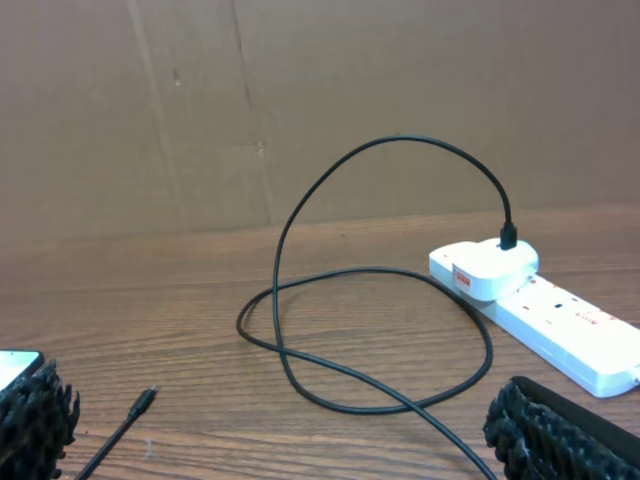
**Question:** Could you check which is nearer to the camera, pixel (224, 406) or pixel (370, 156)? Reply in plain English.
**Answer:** I'd say pixel (224, 406).

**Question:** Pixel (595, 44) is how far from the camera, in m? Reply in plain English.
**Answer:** It's about 0.51m away.

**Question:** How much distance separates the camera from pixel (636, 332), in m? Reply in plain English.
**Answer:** Around 0.33m.

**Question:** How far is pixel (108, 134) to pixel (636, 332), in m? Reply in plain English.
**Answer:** Straight line: 0.67m.

